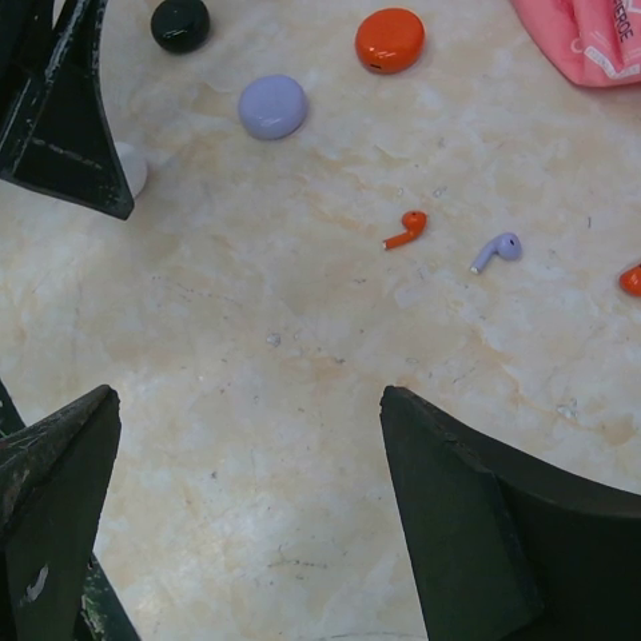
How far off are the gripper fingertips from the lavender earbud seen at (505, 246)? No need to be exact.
23 cm
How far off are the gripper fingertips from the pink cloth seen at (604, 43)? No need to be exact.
34 cm
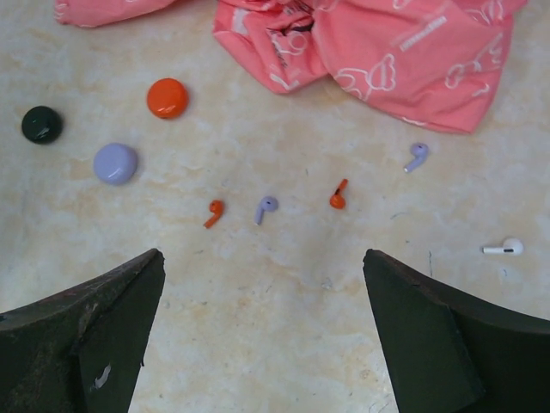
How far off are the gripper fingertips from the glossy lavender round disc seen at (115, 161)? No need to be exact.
30 cm
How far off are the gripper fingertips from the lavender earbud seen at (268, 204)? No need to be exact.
20 cm
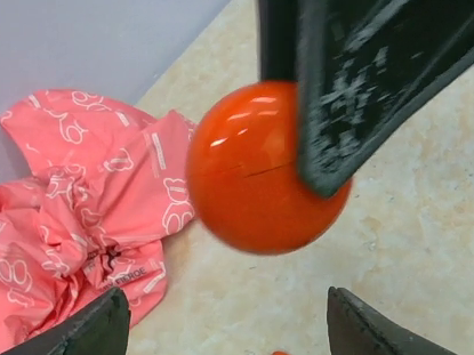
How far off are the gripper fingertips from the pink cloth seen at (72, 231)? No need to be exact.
34 cm
